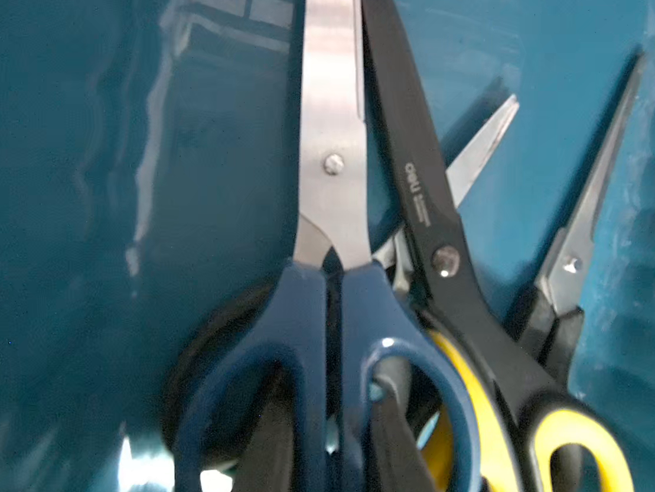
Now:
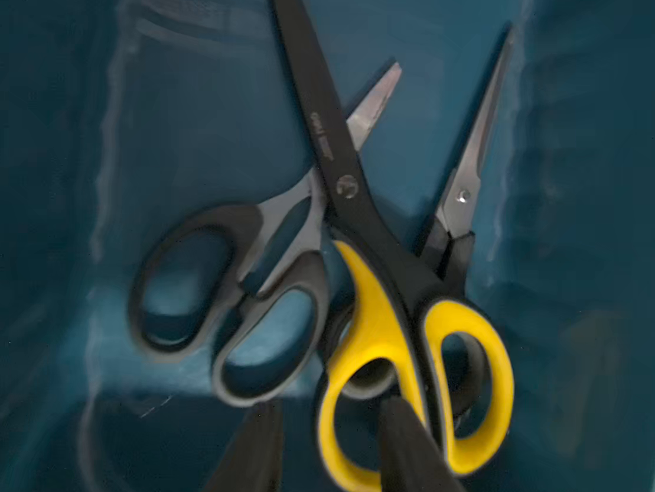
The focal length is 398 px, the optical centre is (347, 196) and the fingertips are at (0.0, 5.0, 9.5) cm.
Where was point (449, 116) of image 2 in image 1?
[560, 156]
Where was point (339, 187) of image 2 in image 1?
[436, 260]
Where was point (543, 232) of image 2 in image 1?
out of view
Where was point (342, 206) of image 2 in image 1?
[438, 285]
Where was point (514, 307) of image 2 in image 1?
[624, 399]
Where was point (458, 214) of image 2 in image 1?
[565, 286]
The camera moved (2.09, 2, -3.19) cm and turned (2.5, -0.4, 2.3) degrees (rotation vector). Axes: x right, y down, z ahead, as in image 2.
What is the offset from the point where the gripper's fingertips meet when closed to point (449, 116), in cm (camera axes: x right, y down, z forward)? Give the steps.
In image 1: (560, 156)
Lens distortion: small
With the camera's turn undone = (560, 156) rotated by (-2.5, 0.4, -2.3) degrees = (561, 165)
Disparity in x = 561 - 449 = 112 px
Pixels from centre = 561 - 347 = 214 px
Depth = (focal length * move right - pixels from centre * move ahead) / disparity = (398 * 2.09 - 214 * (-3.19)) / 112 = (831.82 - (-682.66)) / 112 = 1514.48 / 112 = 13.5 cm
Right of the camera ≈ 3.5 cm
Down from the camera ≈ -2.5 cm
From the fingertips = (right, down, depth) - fingertips = (3.5, -2.5, 13.5) - (0.0, 5.0, 9.5) = (3.5, -7.5, 4.0) cm
Between the fingers? no
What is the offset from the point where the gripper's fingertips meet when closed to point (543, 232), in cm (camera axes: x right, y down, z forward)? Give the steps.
In image 1: out of view, so can't triangulate
Depth by eye ≈ 13.4 cm
Right of the camera = (x - centre x) * depth / focal length = (543 - 347) * 13.4 / 398 = 6.6 cm
Down from the camera = (y - centre y) * depth / focal length = (232 - 196) * 13.4 / 398 = 1.2 cm
From the fingertips = (right, down, depth) - fingertips = (6.6, 1.2, 13.4) - (0.0, 5.0, 9.5) = (6.6, -3.8, 3.9) cm
Between the fingers? no
